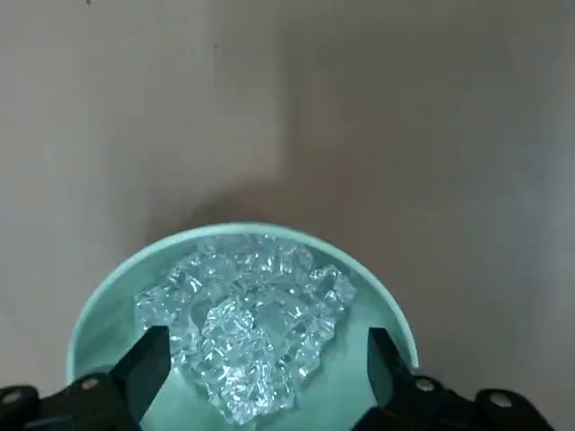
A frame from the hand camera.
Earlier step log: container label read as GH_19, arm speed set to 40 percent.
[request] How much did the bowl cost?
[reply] Can't tell from the photo
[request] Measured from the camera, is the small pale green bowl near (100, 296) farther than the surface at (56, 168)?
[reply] No.
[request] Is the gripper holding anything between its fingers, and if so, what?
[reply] Can't tell for sure; its open fingers are over the bowl
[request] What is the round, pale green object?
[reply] A bowl
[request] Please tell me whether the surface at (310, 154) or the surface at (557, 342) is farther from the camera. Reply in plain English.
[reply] The surface at (557, 342) is further away.
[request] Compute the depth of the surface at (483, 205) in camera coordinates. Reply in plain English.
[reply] Approximately 174 millimeters.
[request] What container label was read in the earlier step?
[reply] The container label was read as GH_19.
